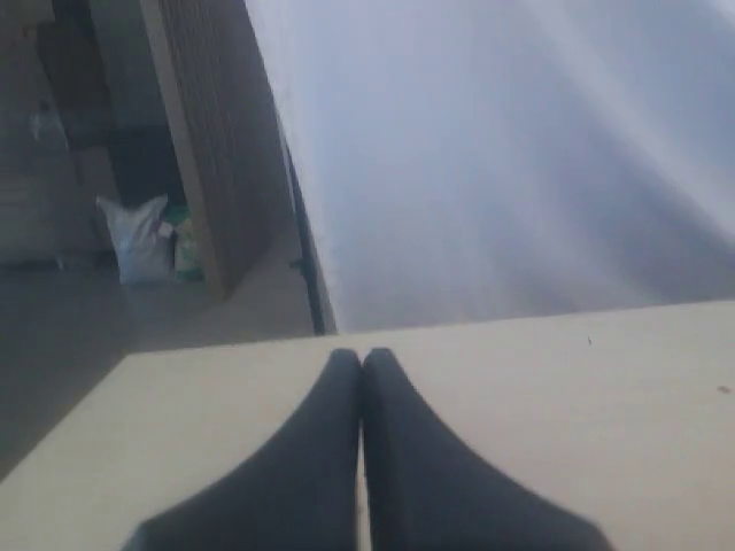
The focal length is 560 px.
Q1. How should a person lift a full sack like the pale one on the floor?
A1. With both hands, bending the knees

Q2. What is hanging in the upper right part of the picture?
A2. It is a translucent whitish sheet that looks like a curtain.

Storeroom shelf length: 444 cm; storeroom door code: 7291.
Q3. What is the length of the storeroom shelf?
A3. 444 cm

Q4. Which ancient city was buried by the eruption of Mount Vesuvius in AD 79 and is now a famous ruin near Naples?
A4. Pompeii

Q5. In terms of distance to the camera, which is greater: the spot at pixel <632, 284> or the spot at pixel <383, 505>? Answer in a sentence.
A5. I think the spot at pixel <632, 284>.

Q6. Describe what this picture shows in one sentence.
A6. A dark two-pronged gripper reaches over a bare, pale tabletop, with a translucent white sheet hanging behind it and a dim room with sacks to the left.

